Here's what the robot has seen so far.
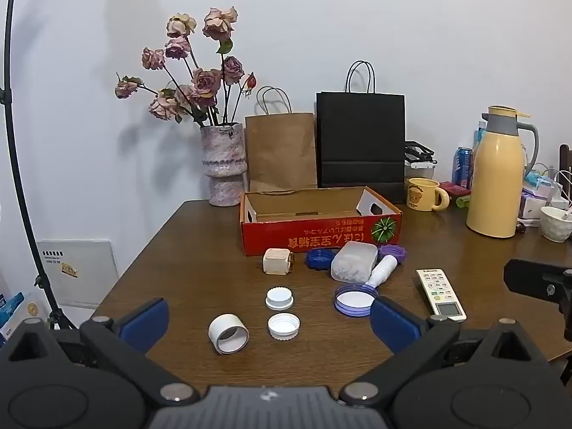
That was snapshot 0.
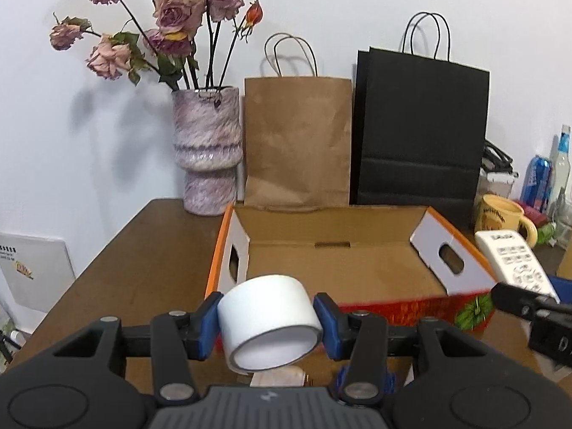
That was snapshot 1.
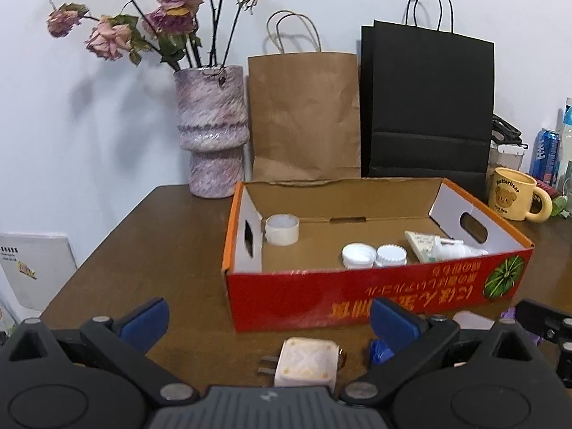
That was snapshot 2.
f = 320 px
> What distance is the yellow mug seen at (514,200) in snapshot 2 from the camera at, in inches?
18.0 in.
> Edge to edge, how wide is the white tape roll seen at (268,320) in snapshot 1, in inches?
Somewhere near 1.5 in.
